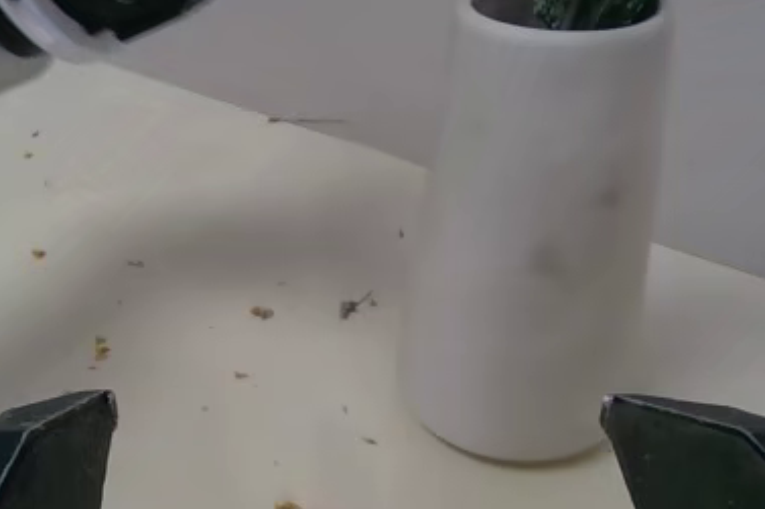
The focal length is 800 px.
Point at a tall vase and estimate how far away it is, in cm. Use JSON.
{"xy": [534, 217], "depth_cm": 21.5}
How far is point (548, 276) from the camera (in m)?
0.224
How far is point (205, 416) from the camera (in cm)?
29.9
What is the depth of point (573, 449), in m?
0.266
